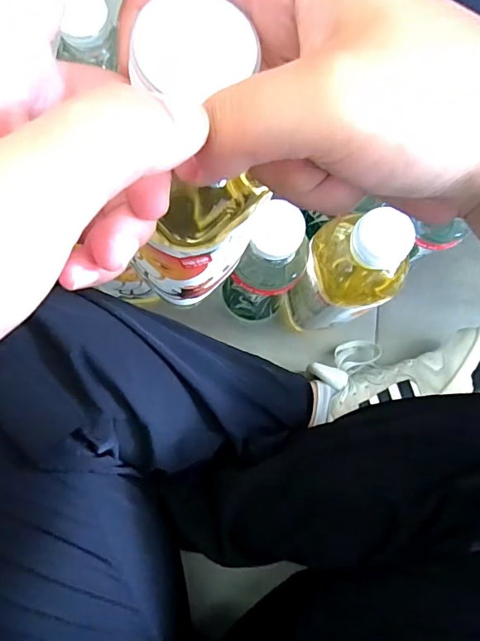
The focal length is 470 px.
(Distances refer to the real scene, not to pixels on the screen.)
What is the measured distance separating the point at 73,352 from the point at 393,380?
1.025 feet

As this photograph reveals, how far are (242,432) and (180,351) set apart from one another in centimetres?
8.4

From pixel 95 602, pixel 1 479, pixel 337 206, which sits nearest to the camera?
pixel 337 206

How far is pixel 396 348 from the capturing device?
1.818 feet

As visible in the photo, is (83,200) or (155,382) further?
(155,382)

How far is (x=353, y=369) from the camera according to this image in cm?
49.6

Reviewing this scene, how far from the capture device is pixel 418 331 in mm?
554

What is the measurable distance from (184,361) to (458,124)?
10.84 inches

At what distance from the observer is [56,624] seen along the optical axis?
30.3 centimetres

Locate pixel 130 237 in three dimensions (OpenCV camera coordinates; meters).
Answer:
(-0.035, -0.026, 0.149)

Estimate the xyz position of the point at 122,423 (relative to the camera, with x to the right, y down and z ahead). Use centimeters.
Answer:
(-8.3, 7.2, 32.8)

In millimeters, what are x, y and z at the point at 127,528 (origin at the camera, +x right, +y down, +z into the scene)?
(-81, 151, 340)

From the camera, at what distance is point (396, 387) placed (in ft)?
1.51

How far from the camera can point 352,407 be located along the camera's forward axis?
454 mm

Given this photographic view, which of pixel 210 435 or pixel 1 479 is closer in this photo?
pixel 1 479

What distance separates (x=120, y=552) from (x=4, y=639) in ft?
0.27

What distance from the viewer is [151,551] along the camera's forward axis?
35.7cm

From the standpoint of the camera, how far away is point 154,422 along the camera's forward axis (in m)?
0.33

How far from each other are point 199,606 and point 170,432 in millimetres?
253

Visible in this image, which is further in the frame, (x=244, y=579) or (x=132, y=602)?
(x=244, y=579)

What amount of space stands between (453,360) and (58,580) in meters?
0.38

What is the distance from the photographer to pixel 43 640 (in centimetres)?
29.9

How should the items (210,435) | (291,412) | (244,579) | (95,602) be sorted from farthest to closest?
(244,579)
(291,412)
(210,435)
(95,602)
